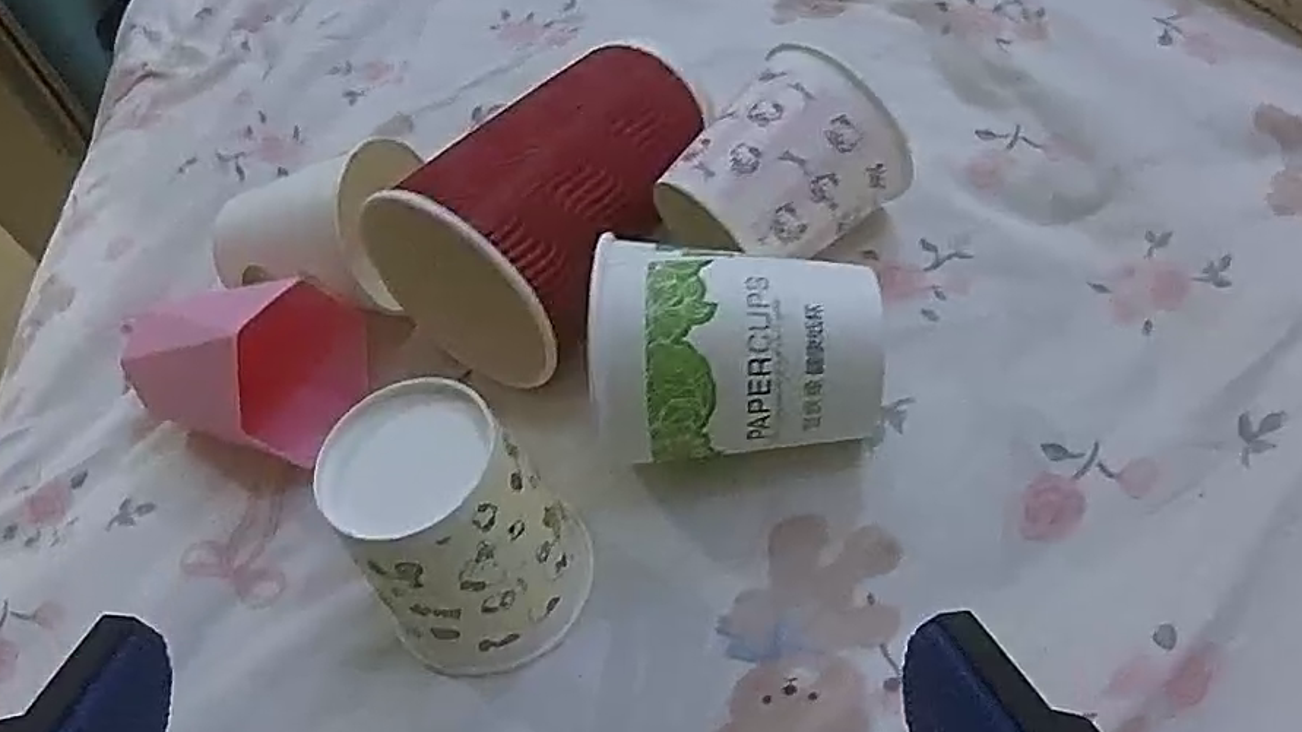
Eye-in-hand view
If this image were projected onto a thin translucent screen, which side of the white cup at pixel (295, 230) would the red ribbed cup at pixel (537, 215) seem to be on, right or left, to someone standing beside the projector?
=> Right.
If a scanner read this picture from top to bottom, which of the white cup at pixel (295, 230) or the yellow patterned paper cup at pixel (463, 544) would get scanned first?
=> The white cup.
If the camera were pointing due north, would the pink-print cup at pixel (800, 164) be west or east of the red ribbed cup at pixel (537, 215)?
=> East.
If the image were mirrored left-to-right, which side would the white cup at pixel (295, 230) be on relative to the pink-print cup at pixel (800, 164), left or right?
=> Right.
If the yellow patterned paper cup at pixel (463, 544) were exchanged with the pink faceted cup at pixel (252, 368), would the yellow patterned paper cup at pixel (463, 544) have to travel leftward in the camera's view?
=> Yes.
True or false: from the camera, it is false that the pink faceted cup at pixel (252, 368) is left of the yellow patterned paper cup at pixel (463, 544)?
=> False.
